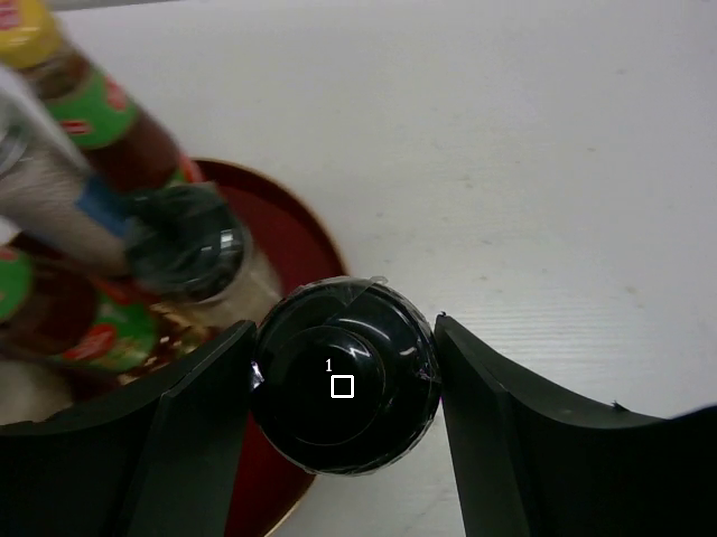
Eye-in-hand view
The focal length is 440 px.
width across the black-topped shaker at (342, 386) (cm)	5.2
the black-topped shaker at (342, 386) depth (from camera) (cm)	11.0
